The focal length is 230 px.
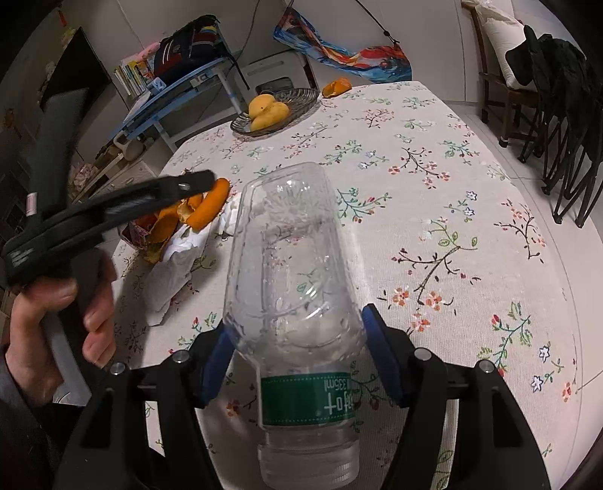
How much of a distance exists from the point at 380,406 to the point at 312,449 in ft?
0.157

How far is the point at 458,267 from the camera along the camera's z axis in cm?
11.3

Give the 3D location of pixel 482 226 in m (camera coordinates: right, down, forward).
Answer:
(0.120, -0.018, 0.120)

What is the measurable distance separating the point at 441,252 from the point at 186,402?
144 millimetres

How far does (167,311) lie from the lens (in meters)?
0.171

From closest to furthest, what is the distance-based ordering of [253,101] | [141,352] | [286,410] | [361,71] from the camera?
[286,410], [141,352], [253,101], [361,71]

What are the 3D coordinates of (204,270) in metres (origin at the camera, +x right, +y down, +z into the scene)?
(-0.083, 0.014, 0.184)

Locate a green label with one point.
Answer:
(307, 400)

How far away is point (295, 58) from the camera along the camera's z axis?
0.792 meters

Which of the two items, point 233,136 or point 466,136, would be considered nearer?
point 466,136

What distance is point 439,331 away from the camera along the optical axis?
100 mm

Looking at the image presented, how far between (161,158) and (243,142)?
140.9cm

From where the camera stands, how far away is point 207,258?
0.625 ft

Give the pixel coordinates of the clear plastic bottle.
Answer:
(294, 287)

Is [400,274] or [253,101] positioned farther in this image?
[253,101]

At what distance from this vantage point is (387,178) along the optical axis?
17.3 centimetres

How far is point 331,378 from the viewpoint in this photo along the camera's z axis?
0.243 feet

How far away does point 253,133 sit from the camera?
29.2 cm

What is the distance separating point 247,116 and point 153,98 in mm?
815
